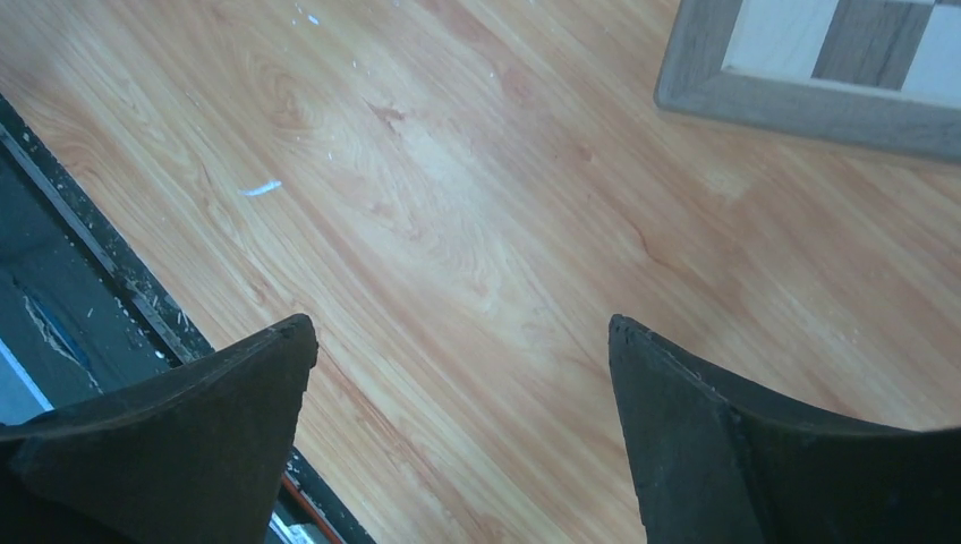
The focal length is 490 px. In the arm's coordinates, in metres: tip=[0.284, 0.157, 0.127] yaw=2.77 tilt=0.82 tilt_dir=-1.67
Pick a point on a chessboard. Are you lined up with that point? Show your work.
Chessboard: pixel (835, 70)
Spot straight below the gripper: (528, 282)
Gap right in the picture ~ 0.127 m
Gap up in the picture ~ 0.090 m
Picture right, in the arm's axes = (cos(yaw), sin(yaw)) = (cos(2.77), sin(2.77)) = (-0.932, 0.363)
Picture up, in the arm's axes = (-sin(yaw), cos(yaw)) = (-0.363, -0.932)
Move = gap right * picture right + gap up * picture up = 0.127 * (-0.932, 0.363) + 0.090 * (-0.363, -0.932) = (-0.151, -0.038) m
New position = tip + move = (0.284, 0.157) + (-0.151, -0.038) = (0.133, 0.119) m
Length of the move = sqrt((-0.151)**2 + (-0.038)**2) = 0.156 m
Lined up (within 0.02 m)? 0.156 >= 0.02, so no
